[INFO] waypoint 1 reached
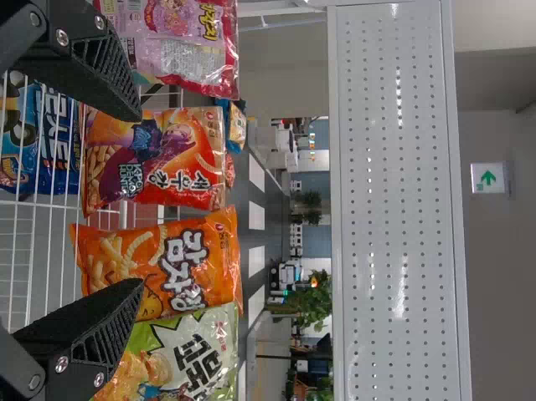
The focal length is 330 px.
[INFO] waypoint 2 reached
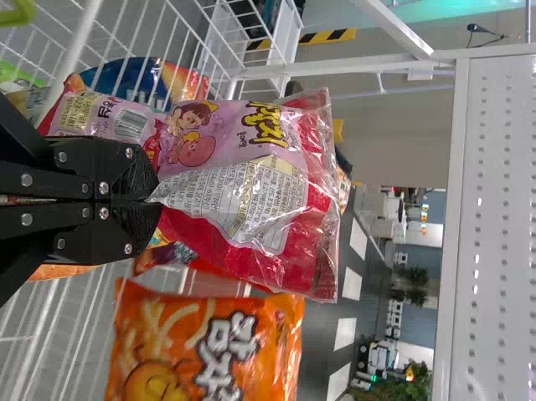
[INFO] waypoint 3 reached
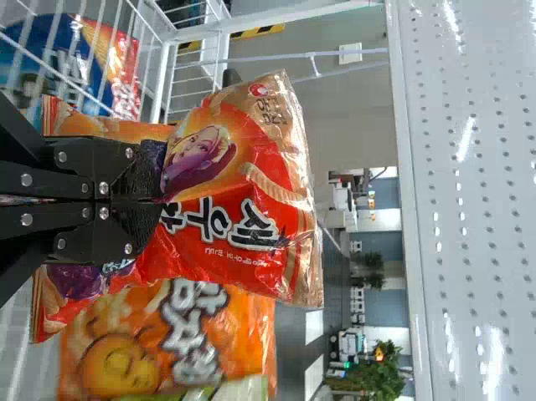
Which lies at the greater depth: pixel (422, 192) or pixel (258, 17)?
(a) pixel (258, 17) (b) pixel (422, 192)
(a) pixel (258, 17)
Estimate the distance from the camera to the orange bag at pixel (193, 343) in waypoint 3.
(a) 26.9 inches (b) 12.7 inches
(b) 12.7 inches
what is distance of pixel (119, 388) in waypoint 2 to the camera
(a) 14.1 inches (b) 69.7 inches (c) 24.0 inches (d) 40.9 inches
(a) 14.1 inches
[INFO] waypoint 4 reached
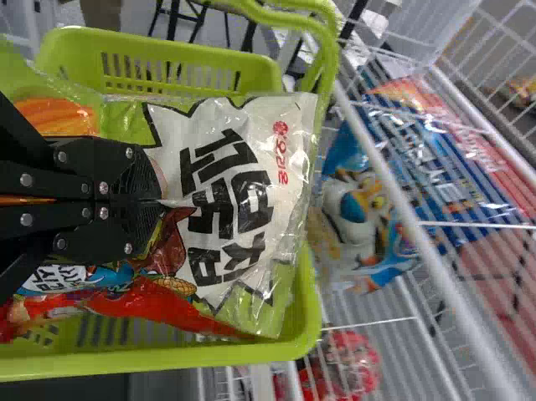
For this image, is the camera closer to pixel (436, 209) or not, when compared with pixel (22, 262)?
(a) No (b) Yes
(a) No
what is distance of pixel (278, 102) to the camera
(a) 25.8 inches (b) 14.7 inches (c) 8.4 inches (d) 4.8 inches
(c) 8.4 inches
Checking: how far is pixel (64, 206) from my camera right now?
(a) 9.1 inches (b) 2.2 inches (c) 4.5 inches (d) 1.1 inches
(c) 4.5 inches
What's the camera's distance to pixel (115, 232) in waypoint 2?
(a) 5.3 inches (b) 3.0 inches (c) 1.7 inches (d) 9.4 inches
(a) 5.3 inches
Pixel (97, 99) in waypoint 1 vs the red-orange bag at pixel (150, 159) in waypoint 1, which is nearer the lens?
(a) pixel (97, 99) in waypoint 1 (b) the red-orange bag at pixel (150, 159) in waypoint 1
(a) pixel (97, 99) in waypoint 1
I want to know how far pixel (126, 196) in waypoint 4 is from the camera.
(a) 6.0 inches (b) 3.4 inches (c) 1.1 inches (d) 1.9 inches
(a) 6.0 inches
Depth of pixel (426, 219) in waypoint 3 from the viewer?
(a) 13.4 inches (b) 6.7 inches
(a) 13.4 inches
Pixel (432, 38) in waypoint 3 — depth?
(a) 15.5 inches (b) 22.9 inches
(a) 15.5 inches
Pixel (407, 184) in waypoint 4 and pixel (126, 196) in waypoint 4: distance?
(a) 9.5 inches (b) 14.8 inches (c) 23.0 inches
(b) 14.8 inches
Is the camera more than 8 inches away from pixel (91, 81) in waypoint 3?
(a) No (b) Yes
(b) Yes
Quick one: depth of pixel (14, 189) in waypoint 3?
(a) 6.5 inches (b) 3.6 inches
(b) 3.6 inches
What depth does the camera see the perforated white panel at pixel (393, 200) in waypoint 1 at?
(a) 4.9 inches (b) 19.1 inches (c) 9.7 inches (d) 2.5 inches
(b) 19.1 inches
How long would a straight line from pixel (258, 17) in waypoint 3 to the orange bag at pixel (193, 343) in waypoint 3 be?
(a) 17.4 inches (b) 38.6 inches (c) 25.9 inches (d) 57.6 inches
(a) 17.4 inches
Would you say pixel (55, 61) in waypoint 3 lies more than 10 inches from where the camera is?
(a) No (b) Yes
(b) Yes
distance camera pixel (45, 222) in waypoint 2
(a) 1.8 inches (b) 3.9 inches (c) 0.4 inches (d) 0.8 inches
(b) 3.9 inches
